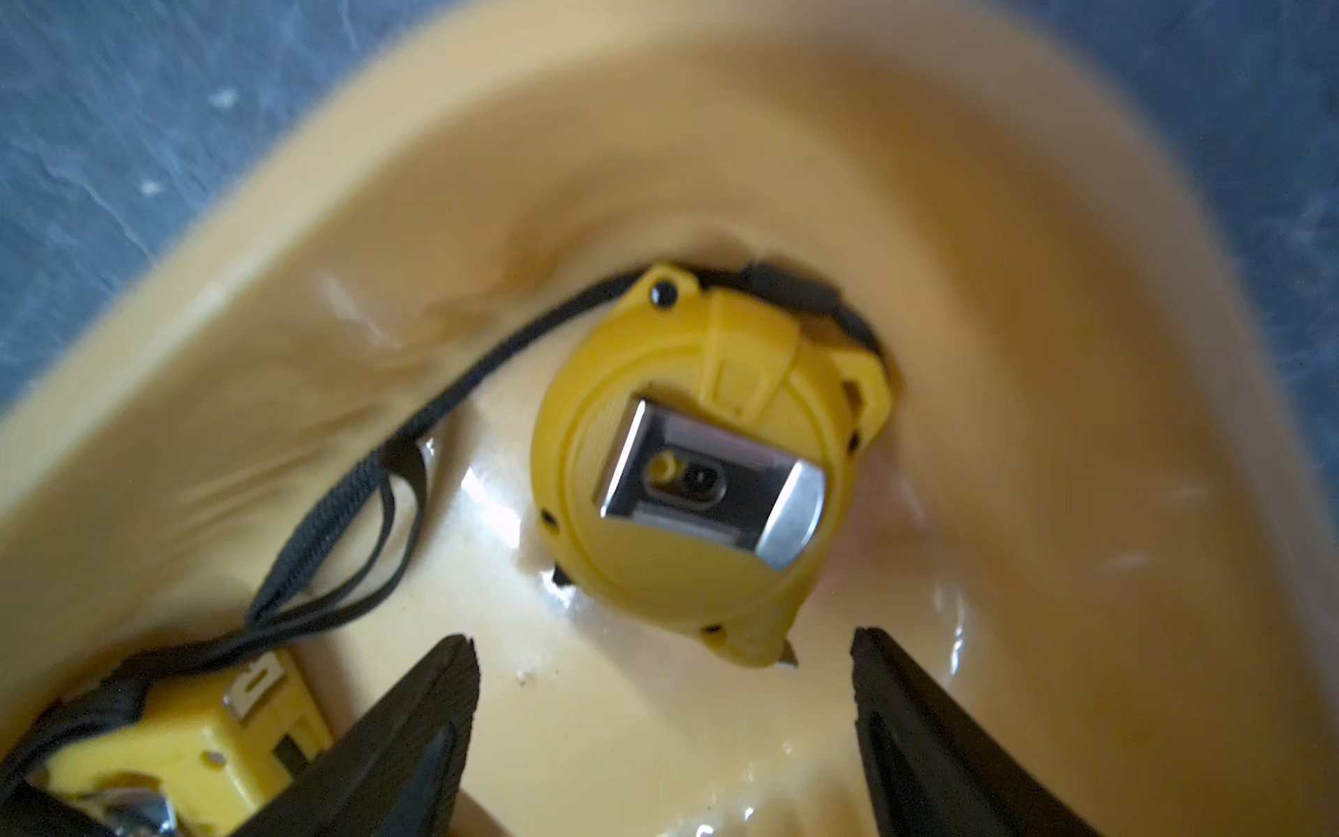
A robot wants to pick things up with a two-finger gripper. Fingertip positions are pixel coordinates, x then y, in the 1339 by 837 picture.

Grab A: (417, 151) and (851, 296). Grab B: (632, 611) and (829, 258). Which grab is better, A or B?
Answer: B

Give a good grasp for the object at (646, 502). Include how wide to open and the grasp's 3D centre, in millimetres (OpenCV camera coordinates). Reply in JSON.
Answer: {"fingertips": [[501, 483], [911, 412]], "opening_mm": 88, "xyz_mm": [9, 9, 100]}

